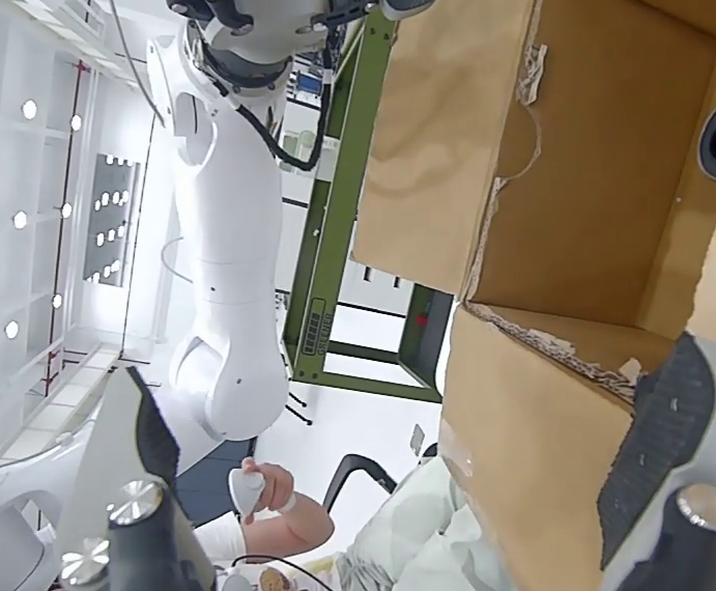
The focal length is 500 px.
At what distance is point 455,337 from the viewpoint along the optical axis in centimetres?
34.3

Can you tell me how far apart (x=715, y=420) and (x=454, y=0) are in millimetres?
360

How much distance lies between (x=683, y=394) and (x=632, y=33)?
1.113 ft

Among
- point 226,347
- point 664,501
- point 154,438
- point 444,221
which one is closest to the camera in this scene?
point 664,501

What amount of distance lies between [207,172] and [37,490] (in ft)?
1.034

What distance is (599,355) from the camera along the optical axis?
0.236 metres

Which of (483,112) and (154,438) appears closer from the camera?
(154,438)

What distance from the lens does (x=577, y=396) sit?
8.17 inches

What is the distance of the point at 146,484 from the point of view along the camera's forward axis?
0.274 ft

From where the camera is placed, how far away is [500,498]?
261 millimetres

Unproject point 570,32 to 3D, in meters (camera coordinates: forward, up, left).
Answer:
(0.316, 0.171, -0.135)

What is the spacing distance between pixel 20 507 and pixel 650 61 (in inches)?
24.42

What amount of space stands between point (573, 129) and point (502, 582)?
593mm

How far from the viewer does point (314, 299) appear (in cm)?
93.2

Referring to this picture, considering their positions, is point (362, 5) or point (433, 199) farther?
point (433, 199)

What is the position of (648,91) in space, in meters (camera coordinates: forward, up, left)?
(0.333, 0.145, -0.201)

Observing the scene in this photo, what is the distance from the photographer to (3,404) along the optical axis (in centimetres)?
616.2

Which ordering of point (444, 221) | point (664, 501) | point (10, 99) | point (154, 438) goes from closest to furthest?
1. point (664, 501)
2. point (154, 438)
3. point (444, 221)
4. point (10, 99)

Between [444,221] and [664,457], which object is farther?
[444,221]

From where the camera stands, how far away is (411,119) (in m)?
0.371

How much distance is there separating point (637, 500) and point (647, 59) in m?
0.358

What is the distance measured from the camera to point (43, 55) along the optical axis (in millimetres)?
6201

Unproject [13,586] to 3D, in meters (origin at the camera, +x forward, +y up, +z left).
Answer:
(0.406, -0.241, 0.289)
